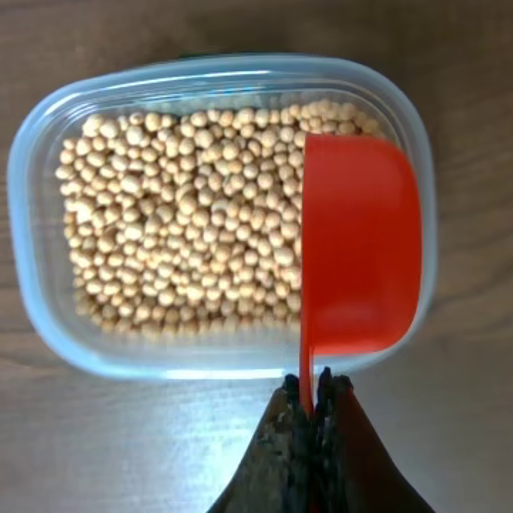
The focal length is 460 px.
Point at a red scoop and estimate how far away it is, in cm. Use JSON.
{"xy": [362, 201], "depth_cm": 9.9}
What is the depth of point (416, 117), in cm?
16.0
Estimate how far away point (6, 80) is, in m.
0.241
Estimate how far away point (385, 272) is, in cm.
9.9
